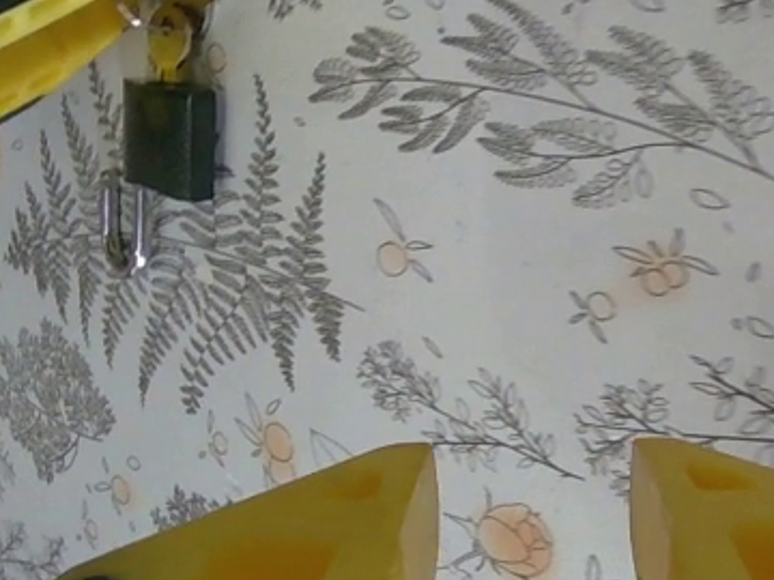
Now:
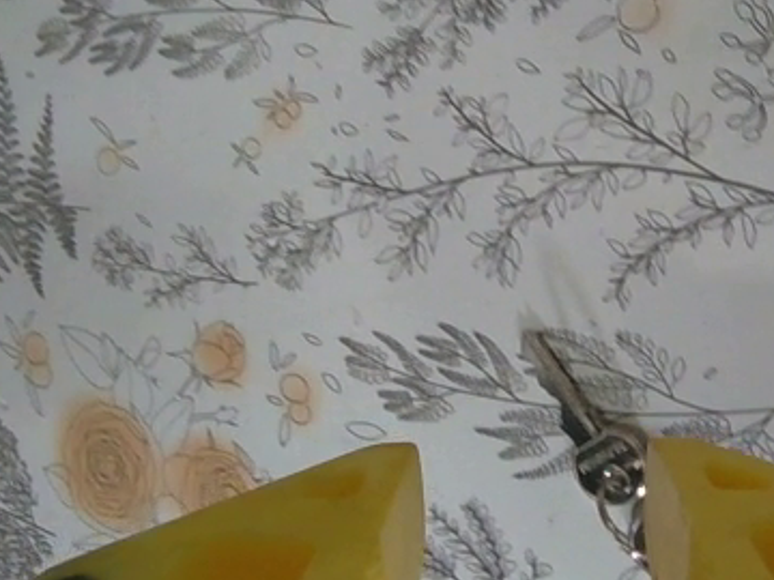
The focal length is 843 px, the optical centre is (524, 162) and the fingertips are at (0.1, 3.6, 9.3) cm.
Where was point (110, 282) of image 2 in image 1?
[378, 404]
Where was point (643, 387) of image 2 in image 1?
out of view
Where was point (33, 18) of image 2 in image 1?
[310, 51]
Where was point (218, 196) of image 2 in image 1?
[540, 352]
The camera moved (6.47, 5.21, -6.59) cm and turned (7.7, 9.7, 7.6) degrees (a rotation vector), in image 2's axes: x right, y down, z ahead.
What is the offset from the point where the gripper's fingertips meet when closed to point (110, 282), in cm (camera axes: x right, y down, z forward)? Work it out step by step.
Match in image 1: (378, 404)
Lens distortion: small
With the camera's turn undone = (378, 404) rotated by (-7.7, -9.7, -7.6) degrees = (259, 575)
Shift in y = 575 - 282 = 293 px
Pixels from centre = 575 - 162 = 413 px
Depth = (focal length * move down - pixels from centre * move ahead) / shift = (843 * 5.21 - 413 * (-6.59)) / 293 = (4392.03 - (-2721.67)) / 293 = 7113.7 / 293 = 24.3 cm
Right of the camera = (x - centre x) * depth / focal length = (110 - 524) * 24.3 / 843 = -11.9 cm
Down from the camera = (y - centre y) * depth / focal length = (282 - 162) * 24.3 / 843 = 3.5 cm
Offset = (right, down, depth) - fingertips = (-11.9, 3.5, 24.3) - (0.1, 3.6, 9.3) = (-12.0, -0.1, 15.0) cm
Between the fingers? no
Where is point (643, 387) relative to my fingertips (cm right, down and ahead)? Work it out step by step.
Match in image 1: out of view, so can't triangulate
Depth by eye ~ 18.4 cm
Right of the camera = (x - centre x) * depth / focal length = (643 - 524) * 18.4 / 843 = 2.6 cm
Down from the camera = (y - centre y) * depth / focal length = (387 - 162) * 18.4 / 843 = 4.9 cm
Offset = (right, down, depth) - fingertips = (2.6, 4.9, 18.4) - (0.1, 3.6, 9.3) = (2.5, 1.3, 9.1) cm
Between the fingers? no
